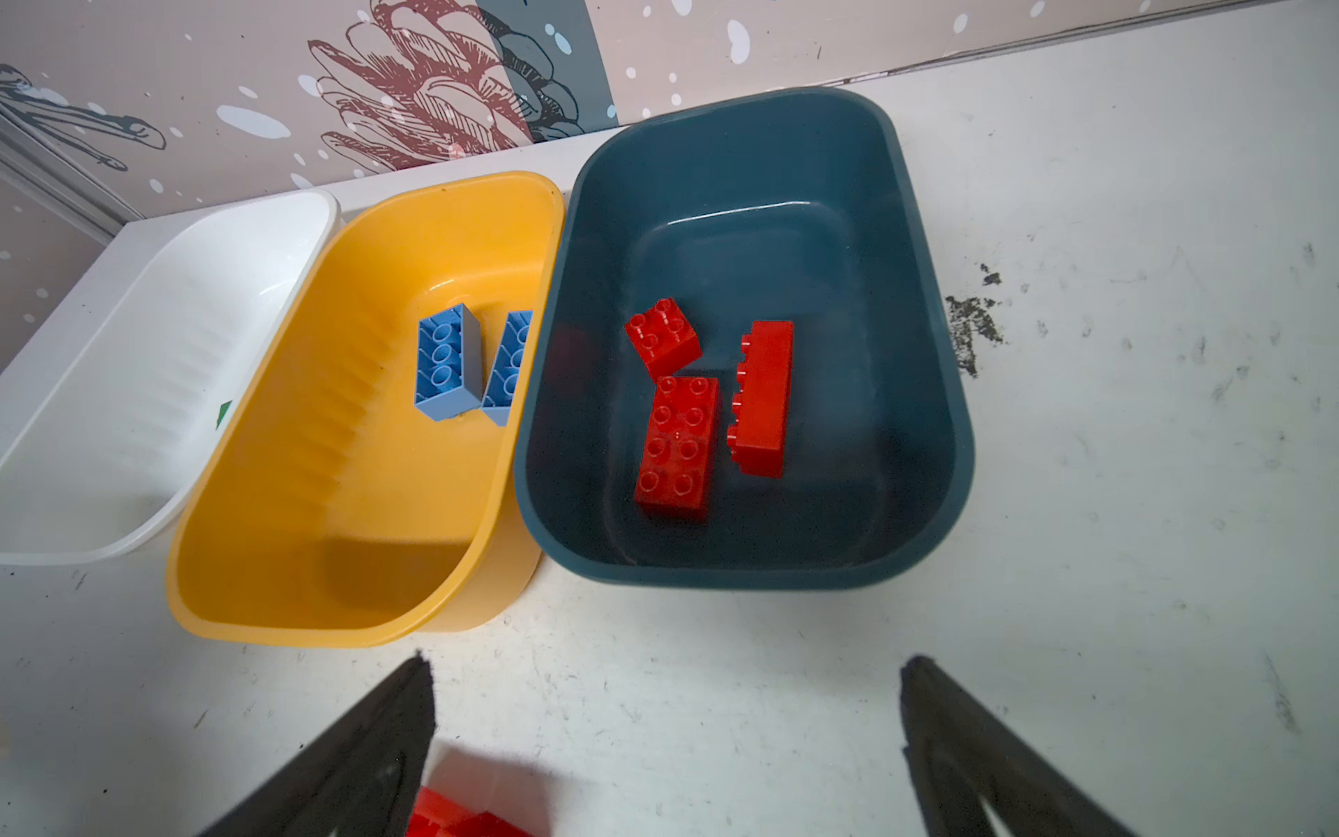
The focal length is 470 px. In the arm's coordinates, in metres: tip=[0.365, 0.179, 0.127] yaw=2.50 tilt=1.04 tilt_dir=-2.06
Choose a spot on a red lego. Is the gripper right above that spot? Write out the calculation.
Red lego: at (760, 405)
Going straight down, the gripper lands at: (736, 698)
Offset right in the picture ≈ 0.024 m
Offset up in the picture ≈ 0.104 m
Picture right, in the arm's axes = (cos(yaw), sin(yaw)) = (cos(2.50), sin(2.50)) = (-0.801, 0.598)
Picture up, in the arm's axes = (-sin(yaw), cos(yaw)) = (-0.598, -0.801)
Move = offset right × picture right + offset up × picture up = 0.024 × (-0.801, 0.598) + 0.104 × (-0.598, -0.801) = (-0.081, -0.069) m
Target = tip + move = (0.365, 0.179) + (-0.081, -0.069) = (0.284, 0.110) m
Distance to move = √((-0.081)² + (-0.069)²) = 0.106 m
Lined up (within 0.02 m)? 0.106 ≥ 0.02, so no
